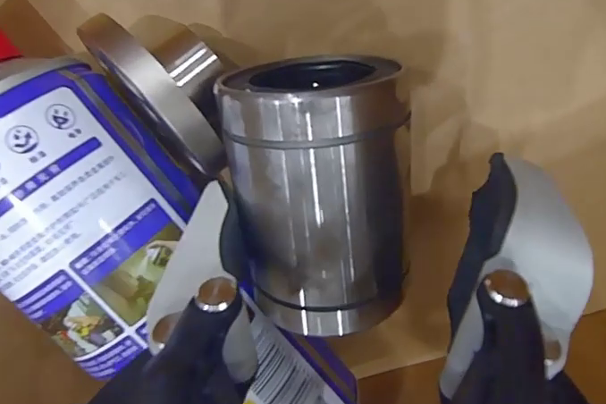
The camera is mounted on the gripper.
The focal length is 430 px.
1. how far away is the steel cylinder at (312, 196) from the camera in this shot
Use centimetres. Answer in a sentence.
The camera is separated from the steel cylinder at (312, 196) by 9.6 centimetres.
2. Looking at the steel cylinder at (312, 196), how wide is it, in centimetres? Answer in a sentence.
The steel cylinder at (312, 196) measures 4.1 centimetres across.
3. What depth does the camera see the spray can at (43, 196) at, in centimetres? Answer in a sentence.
The spray can at (43, 196) appears at a camera distance of 10.6 centimetres.
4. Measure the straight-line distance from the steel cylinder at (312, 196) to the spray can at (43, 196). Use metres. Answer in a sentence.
distance from the steel cylinder at (312, 196) to the spray can at (43, 196) is roughly 0.069 metres
